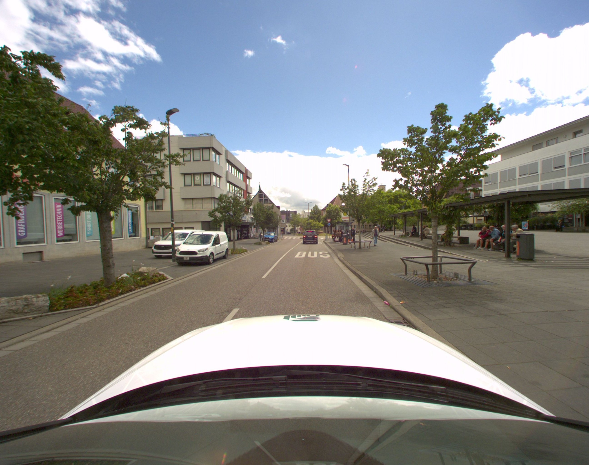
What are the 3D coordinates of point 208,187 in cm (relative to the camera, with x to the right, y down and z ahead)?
(-1313, -629, 3192)

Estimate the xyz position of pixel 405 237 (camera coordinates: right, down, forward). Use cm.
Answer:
(1107, 67, 2284)

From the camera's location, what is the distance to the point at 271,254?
16.3 m

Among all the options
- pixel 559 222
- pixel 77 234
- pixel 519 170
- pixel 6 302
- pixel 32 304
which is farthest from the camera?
pixel 519 170

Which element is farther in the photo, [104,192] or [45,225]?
[45,225]

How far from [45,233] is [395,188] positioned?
60.4 feet

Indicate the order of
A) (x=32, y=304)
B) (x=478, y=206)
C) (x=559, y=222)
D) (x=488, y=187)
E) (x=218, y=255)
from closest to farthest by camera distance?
(x=32, y=304) → (x=218, y=255) → (x=478, y=206) → (x=559, y=222) → (x=488, y=187)

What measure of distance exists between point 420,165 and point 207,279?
7.41 meters

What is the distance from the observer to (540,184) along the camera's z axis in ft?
101

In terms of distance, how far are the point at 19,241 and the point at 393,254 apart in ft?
65.1

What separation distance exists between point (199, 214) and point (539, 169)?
154 ft

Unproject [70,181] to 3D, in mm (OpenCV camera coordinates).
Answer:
(-5395, -1150, 5203)

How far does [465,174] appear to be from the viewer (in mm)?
5656

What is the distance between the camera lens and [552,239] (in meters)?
16.3

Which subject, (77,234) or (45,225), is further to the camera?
(77,234)

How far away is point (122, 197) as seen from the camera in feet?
21.0

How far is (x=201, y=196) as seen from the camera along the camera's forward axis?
32013 millimetres

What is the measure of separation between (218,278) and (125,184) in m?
3.92

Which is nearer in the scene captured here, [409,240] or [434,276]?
[434,276]

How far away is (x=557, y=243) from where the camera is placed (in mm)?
13818

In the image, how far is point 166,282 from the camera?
718cm

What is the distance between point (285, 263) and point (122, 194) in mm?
6893

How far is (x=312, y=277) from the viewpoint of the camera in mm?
7536
